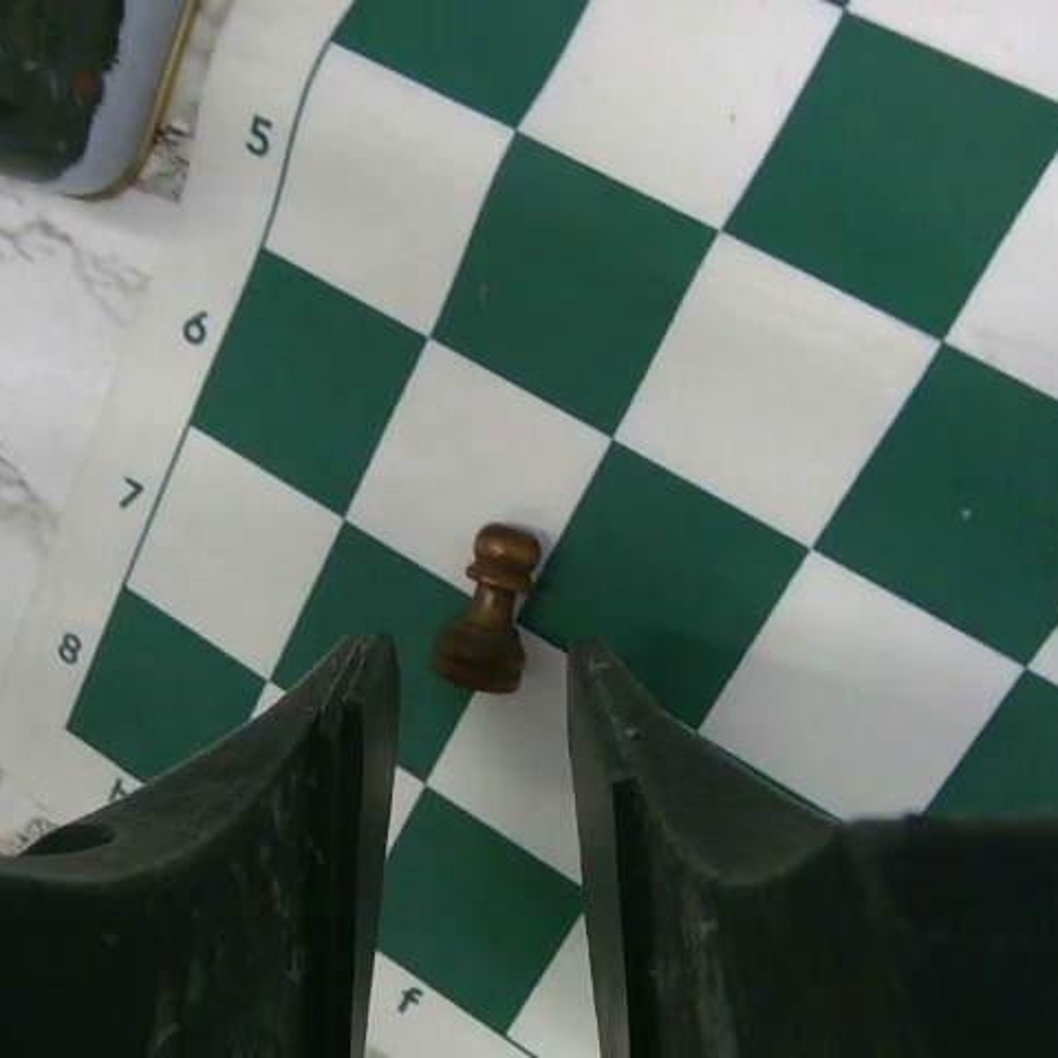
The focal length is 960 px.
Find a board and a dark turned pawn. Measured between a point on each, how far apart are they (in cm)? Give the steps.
Board: at (900, 309), depth ~ 14.5 cm
Dark turned pawn: at (477, 660), depth ~ 16.3 cm
Difference in the image plane ~ 8.6 cm
Depth difference = 16.3 - 14.5 = 1.8 cm
Distance = sqrt(difference in the image plane**2 + depth difference**2) = sqrt(8.6**2 + 1.8**2) = 8.8 cm
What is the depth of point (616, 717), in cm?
10.5
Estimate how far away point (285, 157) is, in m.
0.170
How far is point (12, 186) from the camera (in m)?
0.191
